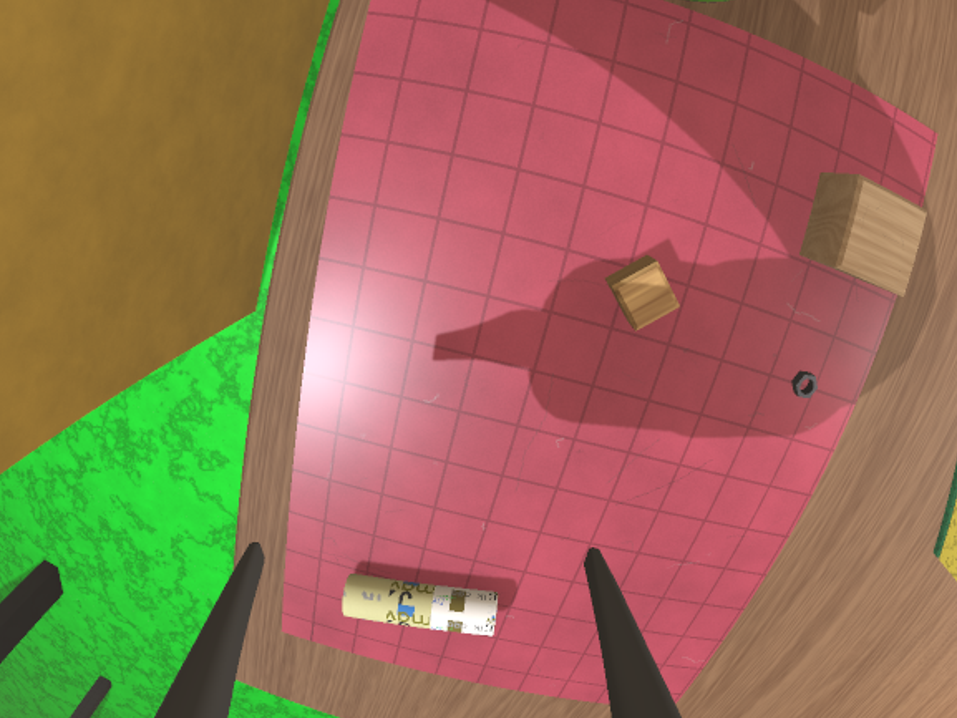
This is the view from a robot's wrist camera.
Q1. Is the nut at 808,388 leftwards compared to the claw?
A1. No.

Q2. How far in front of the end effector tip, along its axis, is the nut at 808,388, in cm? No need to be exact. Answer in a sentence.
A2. Depth-wise, along the approach, the nut at 808,388 lies in front of the fingers by 7 cm.

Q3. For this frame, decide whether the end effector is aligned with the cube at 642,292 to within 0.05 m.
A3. No.

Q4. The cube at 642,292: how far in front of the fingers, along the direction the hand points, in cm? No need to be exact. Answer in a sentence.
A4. Along the tool axis, the cube at 642,292 sits beyond the tool tip by 7 cm.

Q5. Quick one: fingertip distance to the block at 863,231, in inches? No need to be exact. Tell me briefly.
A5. The block at 863,231 sits 7 in from the gripper's fingertips.

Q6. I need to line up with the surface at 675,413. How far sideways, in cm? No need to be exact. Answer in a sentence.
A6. To be in line with the surface at 675,413, the fingertips should slide 10 cm right.

